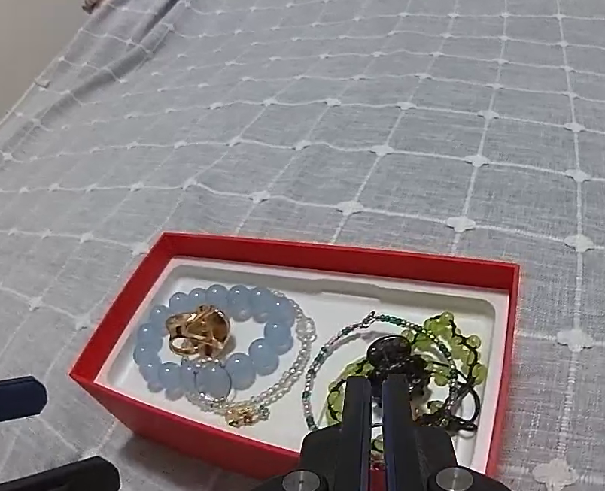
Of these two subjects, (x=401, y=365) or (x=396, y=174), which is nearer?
(x=401, y=365)

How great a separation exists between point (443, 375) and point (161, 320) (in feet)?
0.436

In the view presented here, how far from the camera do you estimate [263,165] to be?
1.223ft

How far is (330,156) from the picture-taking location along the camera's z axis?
14.14 inches

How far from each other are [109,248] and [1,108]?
107.9cm

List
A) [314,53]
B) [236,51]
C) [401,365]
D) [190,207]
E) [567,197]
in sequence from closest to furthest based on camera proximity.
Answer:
[401,365]
[567,197]
[190,207]
[314,53]
[236,51]

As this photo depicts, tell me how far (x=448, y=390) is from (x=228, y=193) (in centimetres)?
24.8

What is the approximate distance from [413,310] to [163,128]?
15.70 inches

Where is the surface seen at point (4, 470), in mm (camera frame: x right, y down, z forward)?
(-194, 132, 219)

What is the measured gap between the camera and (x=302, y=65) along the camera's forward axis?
0.522 m

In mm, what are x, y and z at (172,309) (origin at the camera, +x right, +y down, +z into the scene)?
(-64, 30, 219)

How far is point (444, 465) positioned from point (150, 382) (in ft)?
0.490

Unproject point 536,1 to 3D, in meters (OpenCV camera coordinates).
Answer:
(0.299, -0.339, 0.502)

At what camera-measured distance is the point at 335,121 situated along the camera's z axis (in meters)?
0.401

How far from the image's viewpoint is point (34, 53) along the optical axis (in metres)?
1.121

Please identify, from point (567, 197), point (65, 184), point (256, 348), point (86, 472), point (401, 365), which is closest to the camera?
point (86, 472)

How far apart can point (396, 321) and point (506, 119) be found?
0.250 meters

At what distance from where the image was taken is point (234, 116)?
1.509 feet

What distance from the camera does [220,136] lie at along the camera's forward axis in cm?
43.5

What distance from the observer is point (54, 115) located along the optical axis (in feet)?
2.123

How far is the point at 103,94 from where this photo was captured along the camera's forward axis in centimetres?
66.8

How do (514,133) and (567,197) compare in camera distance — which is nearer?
(567,197)

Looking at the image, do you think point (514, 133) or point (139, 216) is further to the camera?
point (139, 216)
